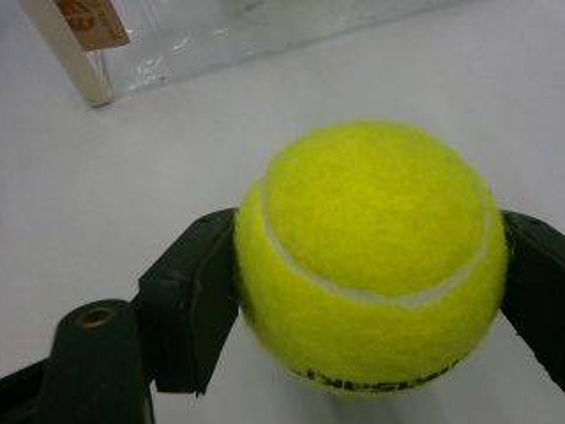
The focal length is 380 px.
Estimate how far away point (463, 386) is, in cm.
13.4
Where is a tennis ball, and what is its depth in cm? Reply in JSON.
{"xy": [371, 234], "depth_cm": 5.6}
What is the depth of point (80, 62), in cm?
15.4
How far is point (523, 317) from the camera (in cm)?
8.1
